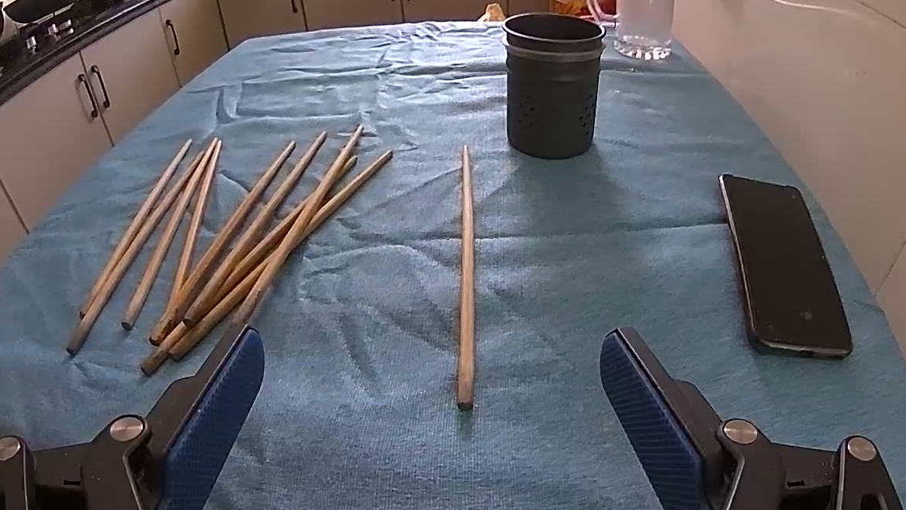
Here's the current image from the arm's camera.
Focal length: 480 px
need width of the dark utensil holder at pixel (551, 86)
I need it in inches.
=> Side to side, the width of the dark utensil holder at pixel (551, 86) is about 2.9 inches.
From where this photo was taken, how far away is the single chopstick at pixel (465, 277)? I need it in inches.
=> The z-distance from the camera to the single chopstick at pixel (465, 277) is 10.6 inches.
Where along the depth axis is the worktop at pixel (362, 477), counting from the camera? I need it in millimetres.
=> The worktop at pixel (362, 477) lies at roughly 177 millimetres from the camera.
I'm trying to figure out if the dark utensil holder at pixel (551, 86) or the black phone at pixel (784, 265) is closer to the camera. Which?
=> Of the dark utensil holder at pixel (551, 86) and the black phone at pixel (784, 265), the one in front from the camera's view is the black phone.
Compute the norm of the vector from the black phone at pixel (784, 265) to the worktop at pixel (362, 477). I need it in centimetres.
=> The straight-line distance between the black phone at pixel (784, 265) and the worktop at pixel (362, 477) is 27.1 centimetres.
